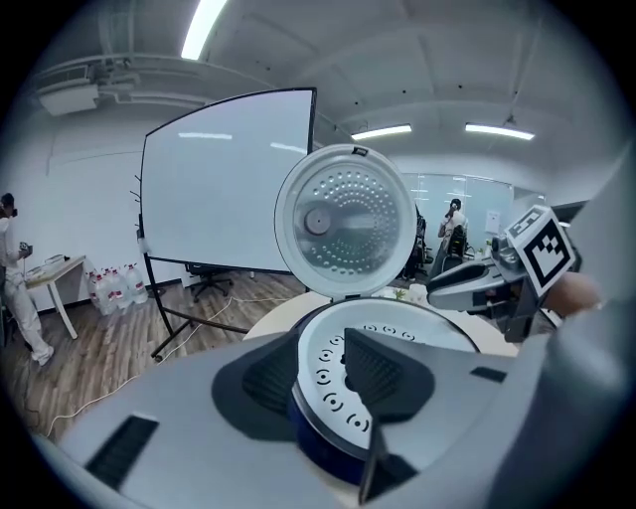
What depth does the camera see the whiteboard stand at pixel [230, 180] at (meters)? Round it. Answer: Roughly 0.59 m.
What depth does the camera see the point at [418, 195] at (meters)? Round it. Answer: Roughly 3.02 m.
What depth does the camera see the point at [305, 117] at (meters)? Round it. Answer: Roughly 0.50 m.
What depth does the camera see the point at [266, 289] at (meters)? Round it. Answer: Roughly 2.14 m.
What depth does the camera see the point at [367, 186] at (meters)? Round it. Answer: Roughly 0.24 m.
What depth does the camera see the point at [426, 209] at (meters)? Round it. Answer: Roughly 2.97 m.
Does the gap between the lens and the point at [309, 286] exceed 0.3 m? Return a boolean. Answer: false
